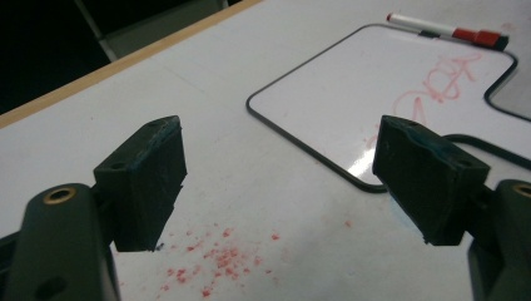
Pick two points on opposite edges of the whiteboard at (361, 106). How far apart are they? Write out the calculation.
Physical size ≈ 19.4 cm
Opposite edges: (268, 124), (502, 81)
Size in pixels = √((502 − 268)² + (124 − 81)²) = 238 px
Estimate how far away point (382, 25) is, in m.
0.326
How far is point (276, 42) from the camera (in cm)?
35.4
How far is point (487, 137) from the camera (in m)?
0.185
